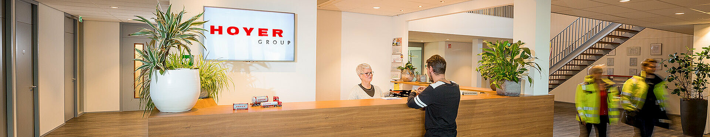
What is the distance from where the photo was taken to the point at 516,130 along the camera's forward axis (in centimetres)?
416

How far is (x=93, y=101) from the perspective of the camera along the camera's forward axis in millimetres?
8195

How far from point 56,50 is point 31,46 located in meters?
0.82

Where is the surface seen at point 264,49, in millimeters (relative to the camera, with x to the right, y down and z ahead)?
(-1011, -213, 4297)

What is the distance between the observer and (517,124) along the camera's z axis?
4.18 metres

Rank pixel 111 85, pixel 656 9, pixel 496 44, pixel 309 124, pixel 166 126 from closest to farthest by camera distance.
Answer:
pixel 166 126, pixel 309 124, pixel 496 44, pixel 656 9, pixel 111 85

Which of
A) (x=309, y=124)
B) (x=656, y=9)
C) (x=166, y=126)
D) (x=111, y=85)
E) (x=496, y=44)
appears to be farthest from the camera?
(x=111, y=85)

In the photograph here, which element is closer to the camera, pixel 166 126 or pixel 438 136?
pixel 166 126

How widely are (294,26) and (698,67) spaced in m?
6.83

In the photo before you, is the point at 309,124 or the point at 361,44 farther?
the point at 361,44

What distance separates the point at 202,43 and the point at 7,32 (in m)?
2.92

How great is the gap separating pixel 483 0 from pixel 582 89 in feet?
5.92

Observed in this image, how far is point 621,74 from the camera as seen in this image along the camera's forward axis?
10.4 metres

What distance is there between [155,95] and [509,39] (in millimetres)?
10379

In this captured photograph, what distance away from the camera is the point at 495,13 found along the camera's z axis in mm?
9914

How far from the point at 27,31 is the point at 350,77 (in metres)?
4.92

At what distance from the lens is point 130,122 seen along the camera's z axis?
7180mm

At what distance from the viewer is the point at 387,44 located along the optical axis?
25.0ft

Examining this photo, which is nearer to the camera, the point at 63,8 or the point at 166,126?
the point at 166,126

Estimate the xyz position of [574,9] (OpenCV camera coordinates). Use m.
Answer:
(3.52, -0.94, 6.18)

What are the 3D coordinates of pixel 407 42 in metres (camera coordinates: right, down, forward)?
(1.01, -0.51, 7.44)

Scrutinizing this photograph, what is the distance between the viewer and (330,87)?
719cm

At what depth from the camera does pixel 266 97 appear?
304 cm
